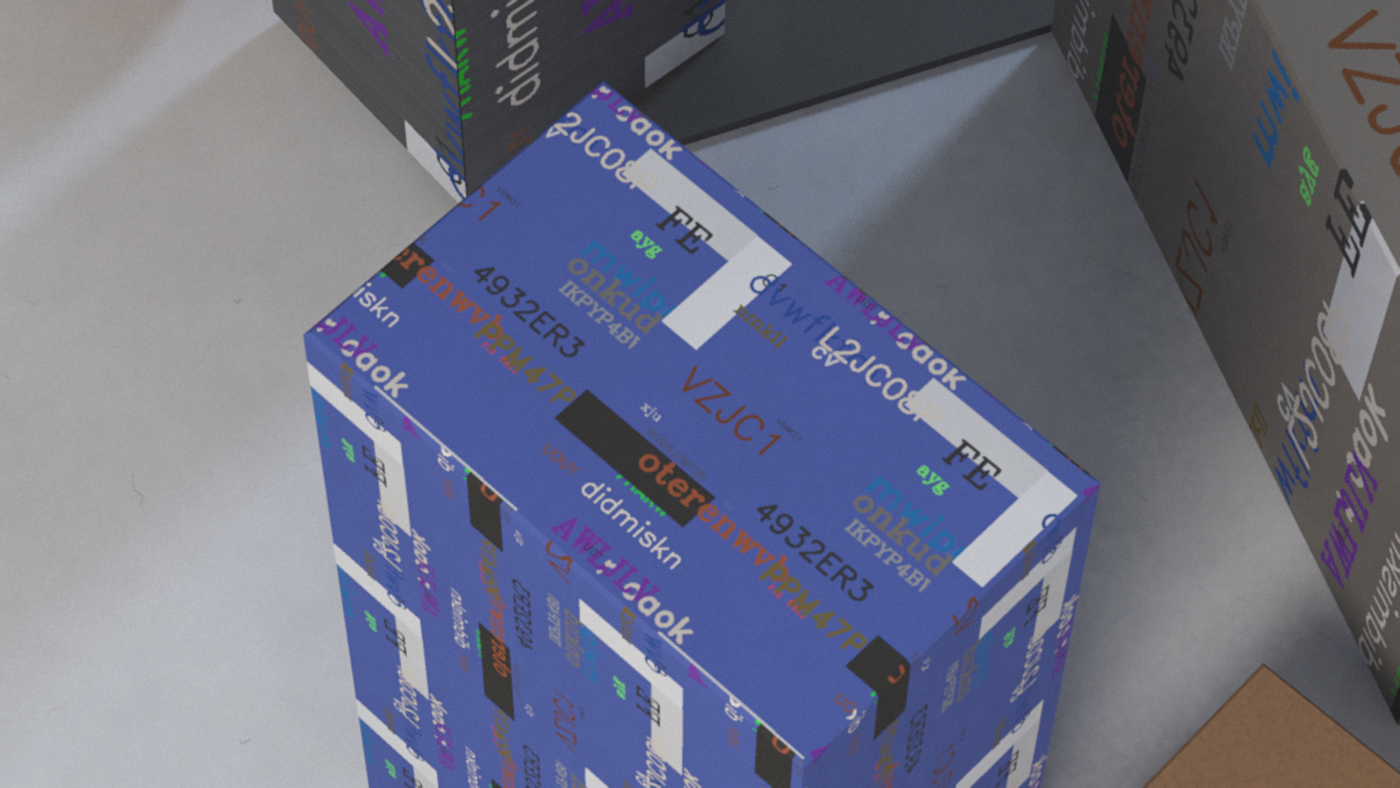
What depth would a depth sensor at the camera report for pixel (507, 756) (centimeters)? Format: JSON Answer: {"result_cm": 67.7}
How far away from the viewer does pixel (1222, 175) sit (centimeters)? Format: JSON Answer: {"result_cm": 77.9}
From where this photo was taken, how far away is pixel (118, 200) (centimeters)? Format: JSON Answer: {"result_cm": 83.5}
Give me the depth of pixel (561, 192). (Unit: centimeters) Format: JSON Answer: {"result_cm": 62.5}
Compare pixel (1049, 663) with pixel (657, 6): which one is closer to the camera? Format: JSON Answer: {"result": "pixel (1049, 663)"}
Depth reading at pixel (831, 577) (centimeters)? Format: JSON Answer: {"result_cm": 59.2}
